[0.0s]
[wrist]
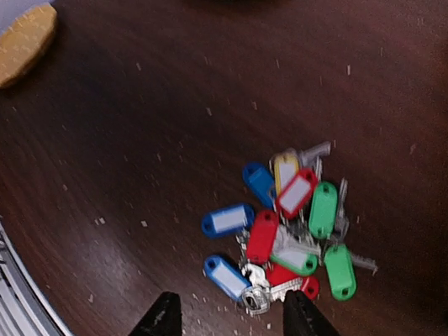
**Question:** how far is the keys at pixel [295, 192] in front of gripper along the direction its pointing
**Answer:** 14.4 cm

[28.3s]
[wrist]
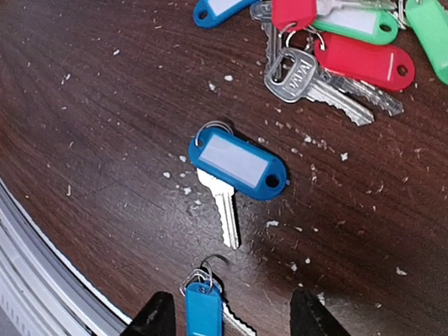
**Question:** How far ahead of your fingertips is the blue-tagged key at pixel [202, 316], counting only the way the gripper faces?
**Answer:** 2.9 cm

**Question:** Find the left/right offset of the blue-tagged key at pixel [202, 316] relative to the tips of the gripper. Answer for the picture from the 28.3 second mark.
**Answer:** left: 1.5 cm

